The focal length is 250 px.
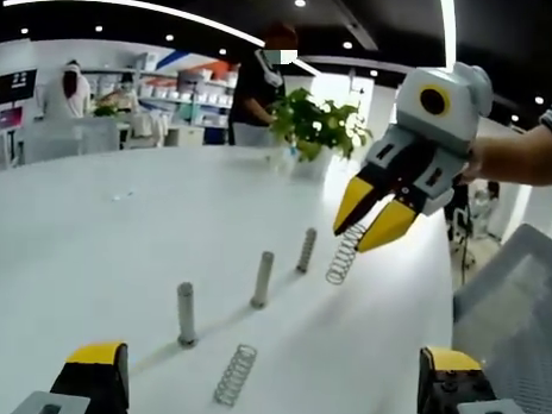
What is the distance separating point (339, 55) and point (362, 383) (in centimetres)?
545.9

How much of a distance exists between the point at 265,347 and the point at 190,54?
5.41 m

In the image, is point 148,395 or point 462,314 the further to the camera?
point 462,314

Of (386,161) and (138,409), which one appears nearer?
(138,409)

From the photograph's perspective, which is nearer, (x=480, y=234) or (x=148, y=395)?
(x=148, y=395)

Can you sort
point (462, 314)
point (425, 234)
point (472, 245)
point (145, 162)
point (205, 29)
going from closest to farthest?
point (462, 314) → point (425, 234) → point (145, 162) → point (472, 245) → point (205, 29)

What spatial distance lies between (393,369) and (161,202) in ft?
1.48

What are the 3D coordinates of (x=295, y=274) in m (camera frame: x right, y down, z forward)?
(0.024, 0.083, 0.303)

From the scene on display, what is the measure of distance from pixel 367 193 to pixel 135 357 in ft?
0.72

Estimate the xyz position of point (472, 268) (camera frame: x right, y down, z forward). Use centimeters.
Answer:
(232.3, 65.7, 222.9)

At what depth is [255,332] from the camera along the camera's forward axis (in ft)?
0.66

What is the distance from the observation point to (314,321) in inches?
8.88

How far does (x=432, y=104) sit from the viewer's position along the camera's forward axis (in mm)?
165

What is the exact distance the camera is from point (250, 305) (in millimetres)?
235

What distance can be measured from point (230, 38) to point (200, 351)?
5718 millimetres

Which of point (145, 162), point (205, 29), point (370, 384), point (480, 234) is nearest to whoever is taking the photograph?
point (370, 384)

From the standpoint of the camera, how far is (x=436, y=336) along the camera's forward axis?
0.710 feet

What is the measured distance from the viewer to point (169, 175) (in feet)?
2.10

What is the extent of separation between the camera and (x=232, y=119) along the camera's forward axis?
4.971 ft

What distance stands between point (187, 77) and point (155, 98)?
1.02 m

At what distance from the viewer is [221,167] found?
32.59 inches

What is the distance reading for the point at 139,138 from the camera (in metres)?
2.36

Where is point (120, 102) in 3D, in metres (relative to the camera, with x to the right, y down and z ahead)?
(-2.393, -1.679, 3.138)
